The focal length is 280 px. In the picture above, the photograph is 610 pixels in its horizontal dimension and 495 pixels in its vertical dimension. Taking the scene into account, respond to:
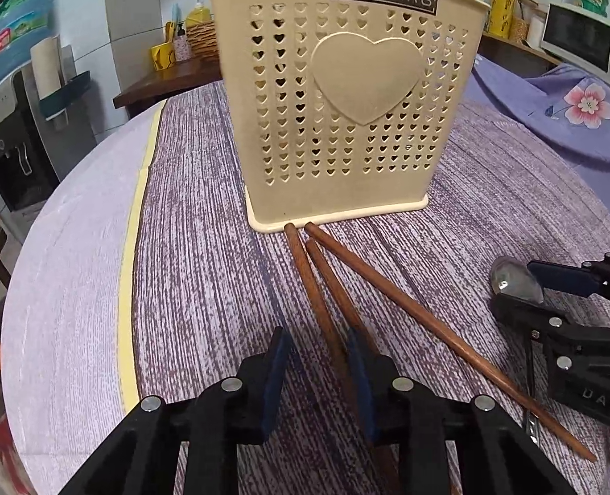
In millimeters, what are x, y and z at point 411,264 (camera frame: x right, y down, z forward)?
(64, 10, 156)

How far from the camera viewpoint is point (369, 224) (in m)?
0.18

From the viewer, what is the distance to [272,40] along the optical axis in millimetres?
87

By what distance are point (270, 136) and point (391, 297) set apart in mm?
104

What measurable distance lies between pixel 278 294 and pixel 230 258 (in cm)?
4.0

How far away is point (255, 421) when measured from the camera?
60 millimetres

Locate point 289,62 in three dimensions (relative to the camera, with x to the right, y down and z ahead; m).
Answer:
(-0.008, -0.079, 0.097)

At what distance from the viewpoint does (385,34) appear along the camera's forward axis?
9.1cm

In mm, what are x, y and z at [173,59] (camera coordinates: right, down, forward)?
(-488, -694, 740)

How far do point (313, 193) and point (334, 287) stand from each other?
0.190 feet

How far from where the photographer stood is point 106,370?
0.363 ft

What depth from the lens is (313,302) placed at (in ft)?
0.45

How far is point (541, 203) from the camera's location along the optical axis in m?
0.20

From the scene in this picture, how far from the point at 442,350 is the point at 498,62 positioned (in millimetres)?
1331

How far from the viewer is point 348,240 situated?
0.17m

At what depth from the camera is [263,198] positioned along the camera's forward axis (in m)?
0.16

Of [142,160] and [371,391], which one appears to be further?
[142,160]

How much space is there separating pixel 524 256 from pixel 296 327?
0.17 metres

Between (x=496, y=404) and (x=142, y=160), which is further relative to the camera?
(x=142, y=160)

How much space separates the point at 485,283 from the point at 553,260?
0.09m

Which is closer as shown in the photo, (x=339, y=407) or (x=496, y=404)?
(x=496, y=404)

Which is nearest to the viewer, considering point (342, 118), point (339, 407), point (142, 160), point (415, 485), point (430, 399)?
point (415, 485)

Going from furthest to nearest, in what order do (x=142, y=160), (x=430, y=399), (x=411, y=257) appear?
1. (x=142, y=160)
2. (x=411, y=257)
3. (x=430, y=399)
